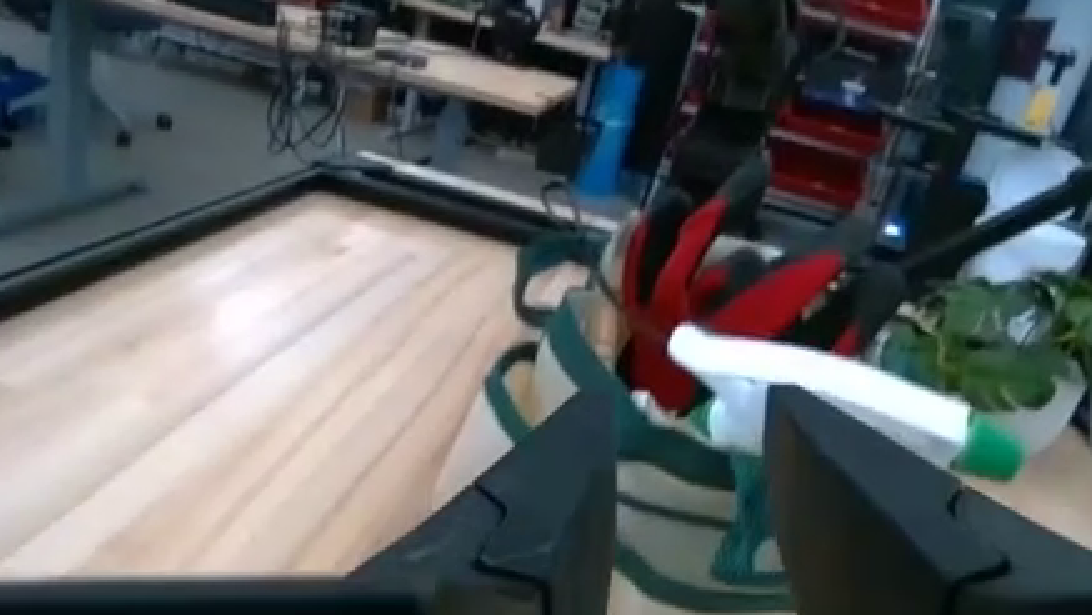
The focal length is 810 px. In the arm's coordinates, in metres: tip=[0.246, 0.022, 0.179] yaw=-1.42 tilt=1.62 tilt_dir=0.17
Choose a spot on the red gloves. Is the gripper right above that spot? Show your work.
Red gloves: at (685, 281)
Where the gripper would land: below the picture
Gap right in the picture ≈ 0.024 m
Gap up in the picture ≈ 0.212 m
Picture right, in the arm's axes = (cos(yaw), sin(yaw)) = (cos(-1.42), sin(-1.42)) = (0.150, -0.989)
Picture up, in the arm's axes = (-sin(yaw), cos(yaw)) = (0.989, 0.150)
Move = gap right * picture right + gap up * picture up = 0.024 * (0.150, -0.989) + 0.212 * (0.989, 0.150) = (0.213, 0.008) m
Goal = tip + move = (0.246, 0.022) + (0.213, 0.008) = (0.459, 0.030) m
Length of the move = sqrt(0.213^2 + 0.008^2) = 0.213 m
Lined up (within 0.02 m)? 0.213 >= 0.02, so no
